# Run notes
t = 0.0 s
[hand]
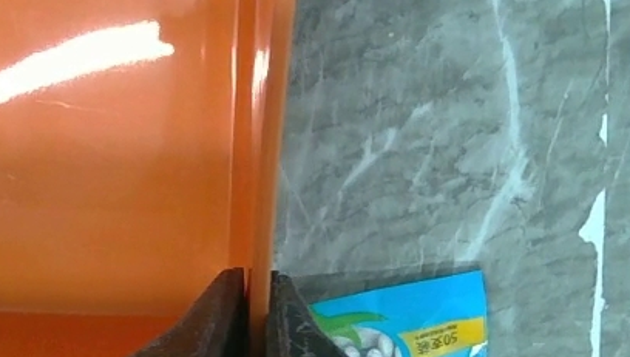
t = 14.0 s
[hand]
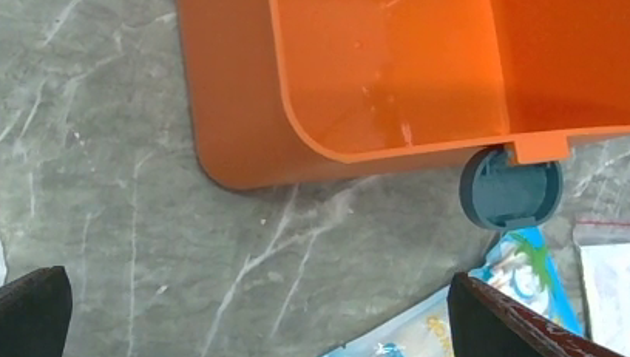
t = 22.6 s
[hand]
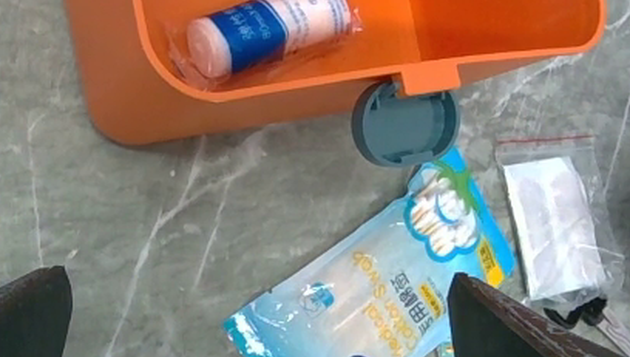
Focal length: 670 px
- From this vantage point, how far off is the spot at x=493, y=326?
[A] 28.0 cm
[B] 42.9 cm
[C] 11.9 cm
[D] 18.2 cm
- C
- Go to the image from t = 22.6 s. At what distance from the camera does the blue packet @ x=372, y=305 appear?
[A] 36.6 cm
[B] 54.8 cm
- A
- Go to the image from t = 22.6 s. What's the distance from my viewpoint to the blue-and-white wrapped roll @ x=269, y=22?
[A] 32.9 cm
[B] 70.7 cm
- A
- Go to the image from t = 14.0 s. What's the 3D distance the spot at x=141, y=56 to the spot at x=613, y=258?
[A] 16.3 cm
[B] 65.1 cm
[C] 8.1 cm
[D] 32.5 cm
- D
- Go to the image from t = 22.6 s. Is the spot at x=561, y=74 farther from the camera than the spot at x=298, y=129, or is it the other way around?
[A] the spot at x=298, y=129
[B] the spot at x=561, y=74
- B
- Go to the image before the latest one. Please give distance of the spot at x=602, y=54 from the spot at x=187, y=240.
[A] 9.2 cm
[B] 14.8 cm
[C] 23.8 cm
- C
